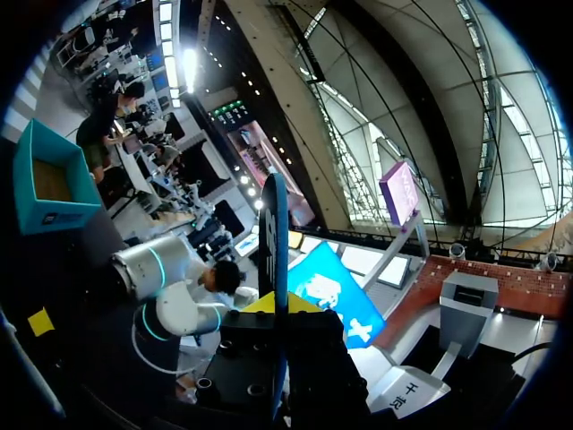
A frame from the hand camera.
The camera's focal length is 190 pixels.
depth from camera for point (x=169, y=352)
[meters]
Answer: The camera is 0.50 m from point (x=169, y=352).
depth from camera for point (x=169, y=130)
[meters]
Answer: The camera is 4.85 m from point (x=169, y=130).
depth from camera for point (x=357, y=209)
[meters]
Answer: The camera is 5.79 m from point (x=357, y=209).
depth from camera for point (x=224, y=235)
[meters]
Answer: The camera is 5.29 m from point (x=224, y=235).
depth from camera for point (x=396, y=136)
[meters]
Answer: The camera is 3.45 m from point (x=396, y=136).
